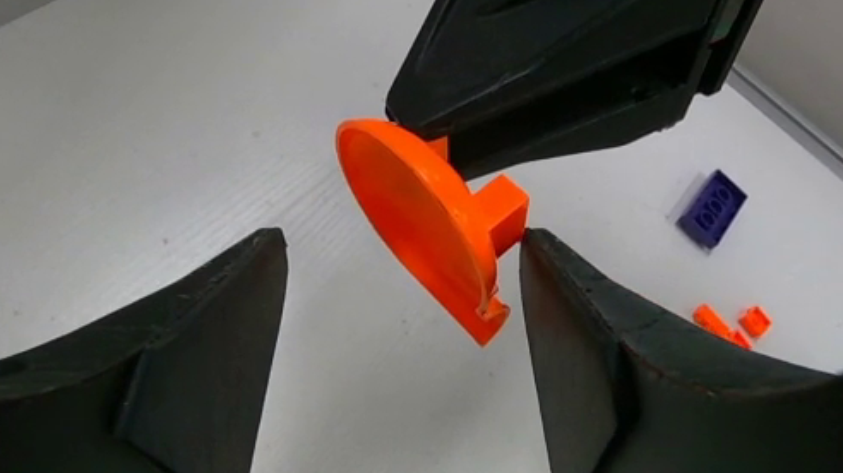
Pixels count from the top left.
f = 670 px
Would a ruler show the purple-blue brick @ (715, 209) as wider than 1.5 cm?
Yes
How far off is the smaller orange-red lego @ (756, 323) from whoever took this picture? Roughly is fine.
Roughly 18 in
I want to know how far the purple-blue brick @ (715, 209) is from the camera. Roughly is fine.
Roughly 20 in
